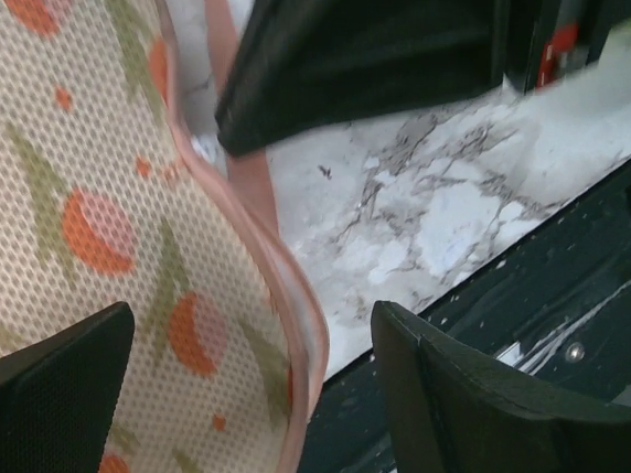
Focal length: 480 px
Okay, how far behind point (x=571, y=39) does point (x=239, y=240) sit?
approximately 0.038 metres
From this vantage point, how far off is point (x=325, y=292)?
approximately 0.245 metres
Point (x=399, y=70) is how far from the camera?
approximately 0.136 metres
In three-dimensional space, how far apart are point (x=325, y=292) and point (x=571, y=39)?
approximately 0.159 metres
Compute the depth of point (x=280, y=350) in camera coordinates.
approximately 0.159 metres
